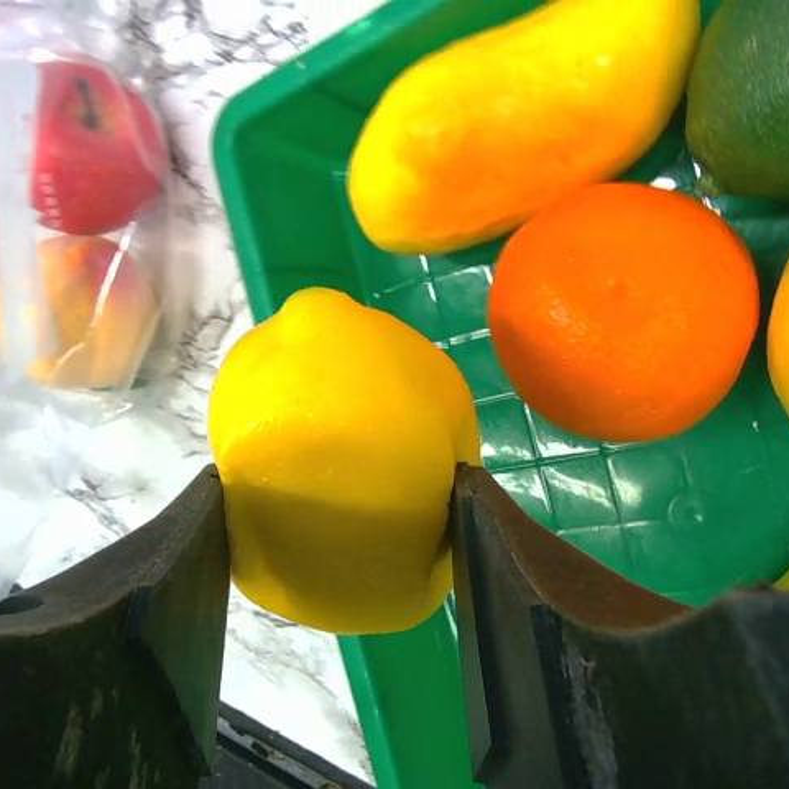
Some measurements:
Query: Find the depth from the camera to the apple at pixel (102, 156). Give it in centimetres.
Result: 28.6 cm
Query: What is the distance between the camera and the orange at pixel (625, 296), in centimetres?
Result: 16.4 cm
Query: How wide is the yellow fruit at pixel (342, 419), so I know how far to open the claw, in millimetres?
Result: 50 mm
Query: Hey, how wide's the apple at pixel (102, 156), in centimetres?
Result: 5.7 cm
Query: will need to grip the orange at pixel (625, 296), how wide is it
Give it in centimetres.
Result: 7.1 cm
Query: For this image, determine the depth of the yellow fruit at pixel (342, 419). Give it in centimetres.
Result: 12.2 cm
